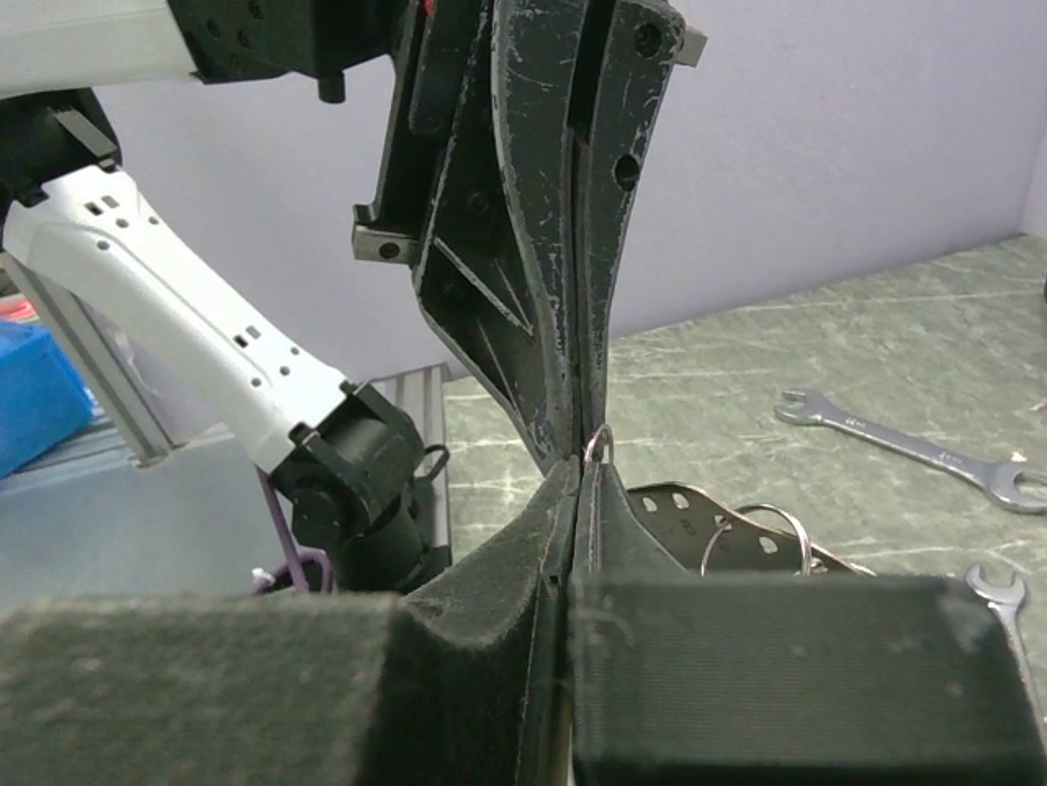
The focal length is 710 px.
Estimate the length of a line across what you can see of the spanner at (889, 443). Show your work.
Actual size ≈ 19.5 cm
Opposite edges: (777, 406), (1016, 485)
Apparent size = sqrt((1016 - 777)^2 + (485 - 406)^2) = 252 px
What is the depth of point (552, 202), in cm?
17.5
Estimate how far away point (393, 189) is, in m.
0.208
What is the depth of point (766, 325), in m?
0.753
